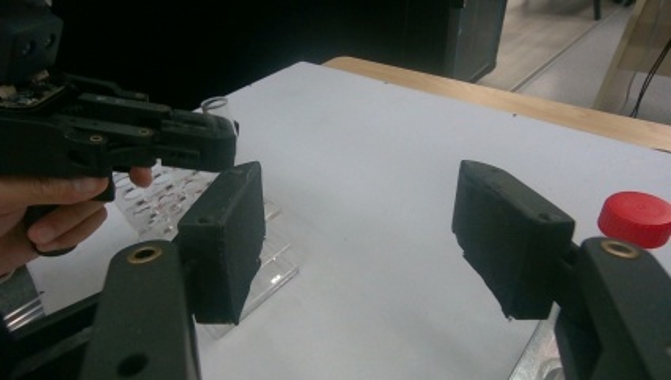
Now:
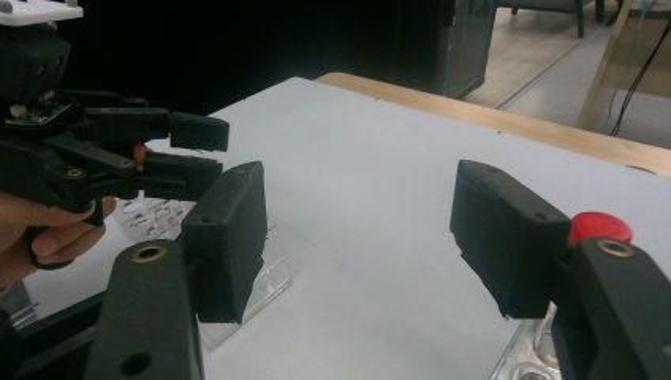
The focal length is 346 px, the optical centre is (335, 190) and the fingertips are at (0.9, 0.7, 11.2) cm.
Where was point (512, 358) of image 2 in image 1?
[534, 350]
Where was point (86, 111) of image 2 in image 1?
[80, 97]
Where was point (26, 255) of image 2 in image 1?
[26, 240]
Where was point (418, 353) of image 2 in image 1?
[431, 345]
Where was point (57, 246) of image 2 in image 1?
[55, 234]
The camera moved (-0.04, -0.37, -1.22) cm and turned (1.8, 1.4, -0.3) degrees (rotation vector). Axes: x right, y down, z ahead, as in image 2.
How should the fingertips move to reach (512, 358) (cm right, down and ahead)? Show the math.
In image 1: (534, 350)
Lens distortion: small
Corrected for the turn = (534, 350) rotated by (-1.8, -1.4, 0.3) degrees = (525, 362)
Disparity in x = 525 - 512 = 13 px
Pixels from centre = 525 - 335 = 190 px
Depth = (focal length × move right - pixels from centre × move ahead) / disparity = (346 × (-0.04) - 190 × (-1.22)) / 13 = (-13.84 - (-231.8)) / 13 = 217.96 / 13 = 16.8 cm
Right of the camera ≈ 8.7 cm
Down from the camera ≈ 8.3 cm
Offset = (right, down, depth) - fingertips = (8.7, 8.3, 16.8) - (0.9, 0.7, 11.2) = (7.8, 7.6, 5.6) cm
Would the fingertips close on that exact spot? no
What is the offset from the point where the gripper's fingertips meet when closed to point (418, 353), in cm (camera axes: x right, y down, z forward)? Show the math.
In image 1: (431, 345)
Lens distortion: small
Corrected for the turn = (431, 345) rotated by (-1.8, -1.4, 0.3) degrees = (422, 358)
Disparity in y = 358 - 353 = 5 px, too small to triangulate
Depth by eye ≈ 23.6 cm
Right of the camera ≈ 5.7 cm
Down from the camera ≈ 11.3 cm
Offset = (right, down, depth) - fingertips = (5.7, 11.3, 23.6) - (0.9, 0.7, 11.2) = (4.8, 10.6, 12.4) cm
Would the fingertips close on that exact spot? no
